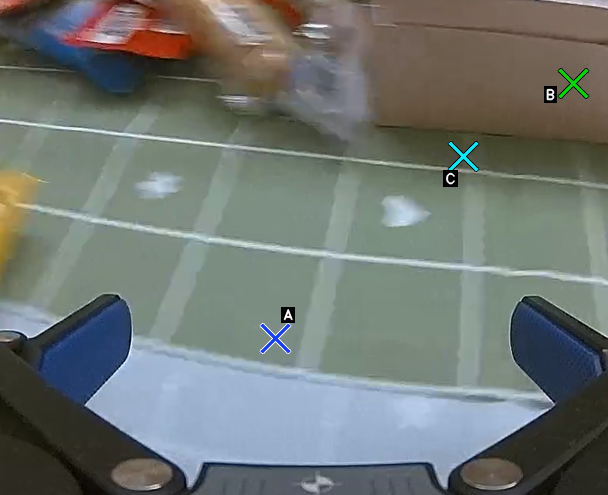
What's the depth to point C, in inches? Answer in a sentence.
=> The camera is separated from point C by 9.6 inches.
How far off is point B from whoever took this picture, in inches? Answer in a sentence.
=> The camera is separated from point B by 8.9 inches.
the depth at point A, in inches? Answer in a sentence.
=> Point A sits 7.7 inches from the camera.
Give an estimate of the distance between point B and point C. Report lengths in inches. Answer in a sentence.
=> The direct distance between point B and point C works out to 2.3 inches.
